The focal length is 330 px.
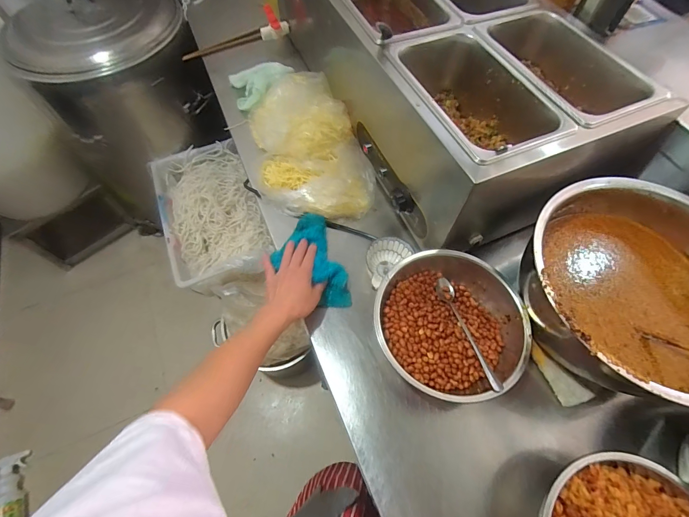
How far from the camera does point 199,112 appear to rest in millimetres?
1047

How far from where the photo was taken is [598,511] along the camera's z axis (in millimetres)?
357

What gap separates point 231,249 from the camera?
3.247ft

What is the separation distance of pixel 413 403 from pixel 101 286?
1572 millimetres

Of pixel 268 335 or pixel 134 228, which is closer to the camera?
pixel 268 335

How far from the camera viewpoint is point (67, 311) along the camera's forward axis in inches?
56.48

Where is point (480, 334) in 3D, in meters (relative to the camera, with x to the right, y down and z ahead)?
(0.207, 0.116, 0.506)

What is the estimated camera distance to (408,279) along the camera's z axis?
533 millimetres

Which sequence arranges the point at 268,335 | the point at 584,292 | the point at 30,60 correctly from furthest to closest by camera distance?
the point at 30,60
the point at 584,292
the point at 268,335

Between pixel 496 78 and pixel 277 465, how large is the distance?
1.274 metres

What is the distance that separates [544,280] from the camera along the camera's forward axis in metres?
0.413

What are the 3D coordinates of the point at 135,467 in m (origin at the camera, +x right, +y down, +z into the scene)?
(-0.136, 0.136, 0.217)

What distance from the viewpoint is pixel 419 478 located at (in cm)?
44.2

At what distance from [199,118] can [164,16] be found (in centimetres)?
26.5

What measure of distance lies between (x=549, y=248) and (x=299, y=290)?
383 millimetres

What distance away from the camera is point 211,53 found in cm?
83.7

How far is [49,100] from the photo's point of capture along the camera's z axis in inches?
39.39

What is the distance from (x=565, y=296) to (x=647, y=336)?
0.370ft

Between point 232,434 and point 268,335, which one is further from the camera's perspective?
point 232,434

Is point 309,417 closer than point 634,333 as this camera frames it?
No

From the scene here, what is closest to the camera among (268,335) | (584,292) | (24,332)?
(268,335)

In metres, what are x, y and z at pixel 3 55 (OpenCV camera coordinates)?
(-0.890, -0.529, 0.867)

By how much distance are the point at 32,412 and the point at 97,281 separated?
54.6 centimetres
